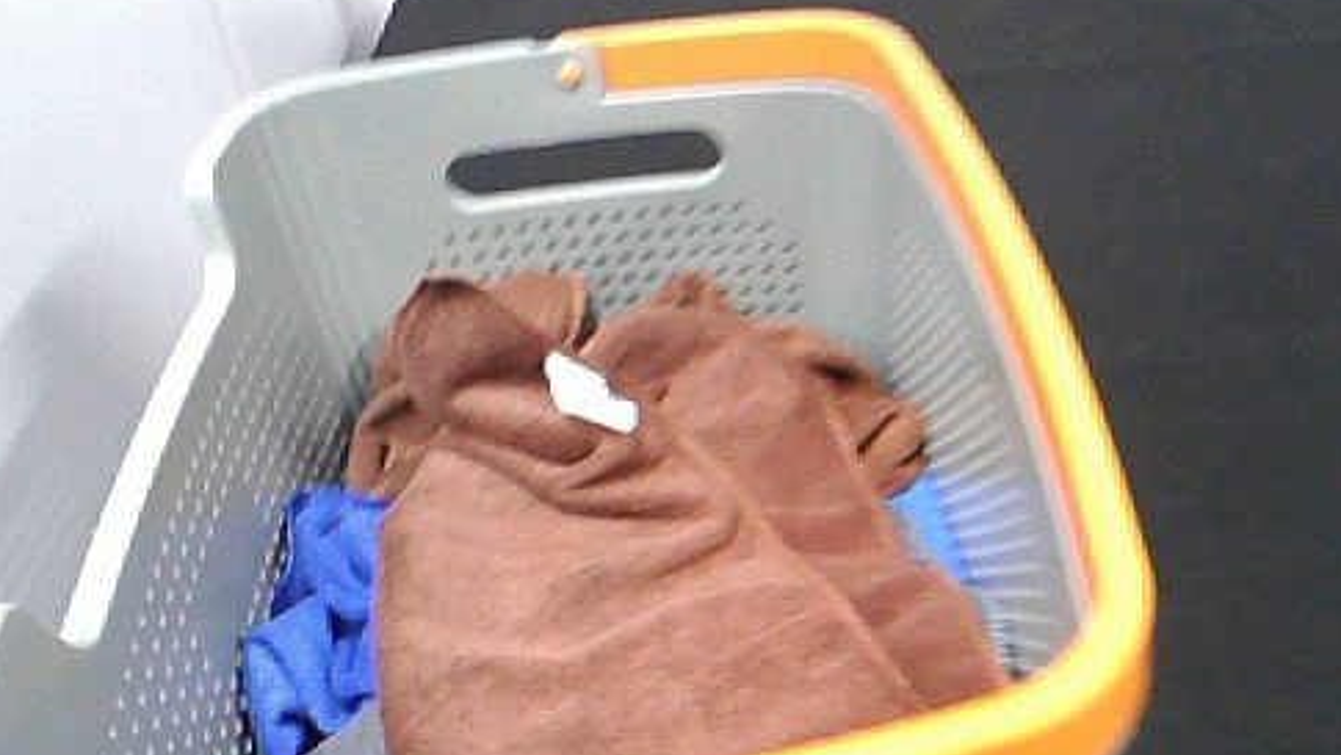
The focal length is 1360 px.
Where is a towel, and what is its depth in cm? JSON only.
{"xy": [656, 565], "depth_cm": 46.1}
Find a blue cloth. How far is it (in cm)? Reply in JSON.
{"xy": [311, 620], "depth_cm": 46.6}
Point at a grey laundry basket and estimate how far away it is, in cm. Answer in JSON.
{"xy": [960, 302], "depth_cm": 44.1}
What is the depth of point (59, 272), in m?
0.613
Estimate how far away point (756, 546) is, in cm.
47.4
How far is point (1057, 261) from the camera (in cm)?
72.2
